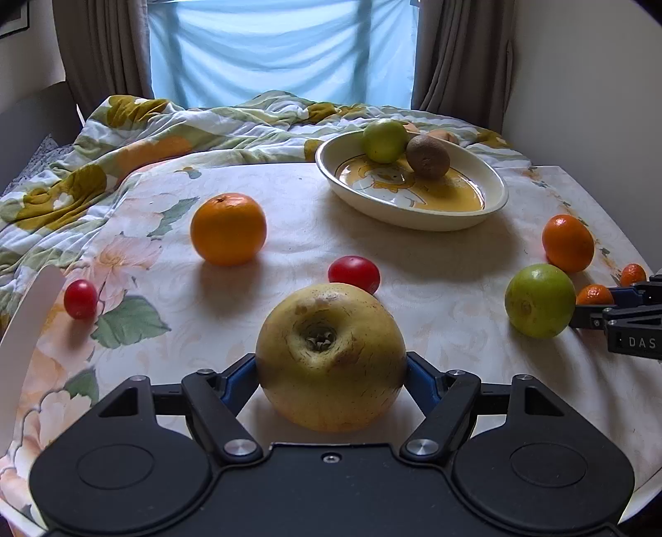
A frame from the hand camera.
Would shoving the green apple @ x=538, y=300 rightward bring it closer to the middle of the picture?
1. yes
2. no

2

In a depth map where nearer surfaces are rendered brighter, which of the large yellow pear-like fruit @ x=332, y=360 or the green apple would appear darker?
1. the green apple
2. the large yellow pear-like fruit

1

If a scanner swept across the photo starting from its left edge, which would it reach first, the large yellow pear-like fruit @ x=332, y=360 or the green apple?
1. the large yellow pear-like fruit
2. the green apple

1

